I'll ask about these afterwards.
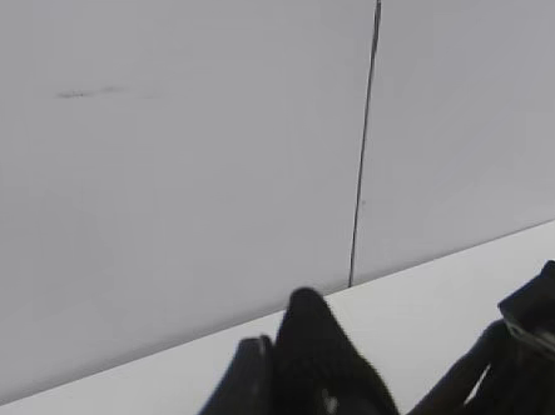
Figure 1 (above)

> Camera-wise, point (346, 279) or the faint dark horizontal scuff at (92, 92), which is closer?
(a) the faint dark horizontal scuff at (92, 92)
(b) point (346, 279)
a
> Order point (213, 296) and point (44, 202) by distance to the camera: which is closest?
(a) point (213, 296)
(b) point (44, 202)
b
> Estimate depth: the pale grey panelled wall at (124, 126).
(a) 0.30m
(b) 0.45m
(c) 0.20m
b
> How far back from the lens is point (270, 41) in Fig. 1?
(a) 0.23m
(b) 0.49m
b
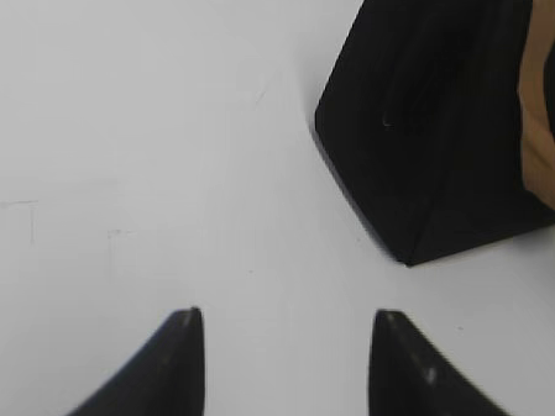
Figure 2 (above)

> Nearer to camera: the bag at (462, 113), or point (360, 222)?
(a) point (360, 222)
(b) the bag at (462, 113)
b
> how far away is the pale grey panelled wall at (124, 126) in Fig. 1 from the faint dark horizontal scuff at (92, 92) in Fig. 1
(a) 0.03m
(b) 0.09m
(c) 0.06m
a
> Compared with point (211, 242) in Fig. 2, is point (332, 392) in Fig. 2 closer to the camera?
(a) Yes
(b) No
a
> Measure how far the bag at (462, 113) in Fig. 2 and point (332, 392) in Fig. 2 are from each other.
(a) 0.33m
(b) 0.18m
b
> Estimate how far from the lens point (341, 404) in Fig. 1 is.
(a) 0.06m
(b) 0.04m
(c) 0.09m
c
